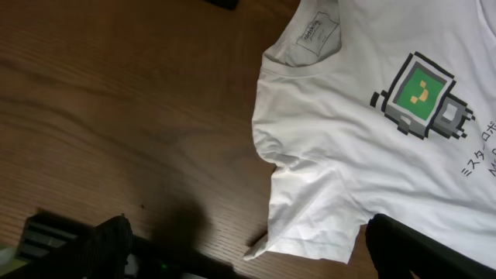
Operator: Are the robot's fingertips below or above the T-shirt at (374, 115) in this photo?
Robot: Below
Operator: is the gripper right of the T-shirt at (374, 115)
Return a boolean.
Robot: False
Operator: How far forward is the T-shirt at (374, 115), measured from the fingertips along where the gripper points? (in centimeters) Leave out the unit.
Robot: 26
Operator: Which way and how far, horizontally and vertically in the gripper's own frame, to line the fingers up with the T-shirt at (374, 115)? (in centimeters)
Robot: right by 18 and down by 5
